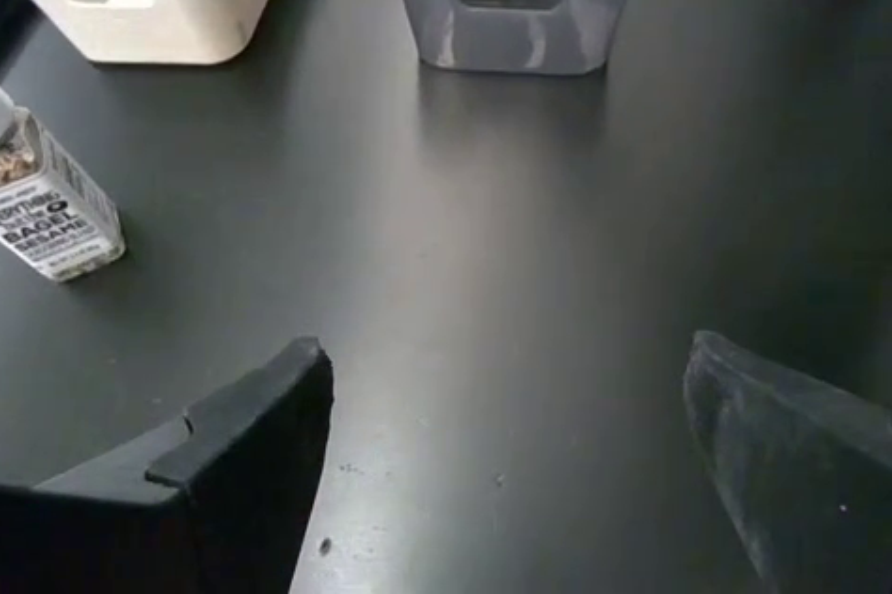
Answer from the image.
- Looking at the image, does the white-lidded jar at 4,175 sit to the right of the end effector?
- nope
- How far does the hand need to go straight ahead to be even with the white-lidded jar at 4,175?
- That'd be 167 mm.
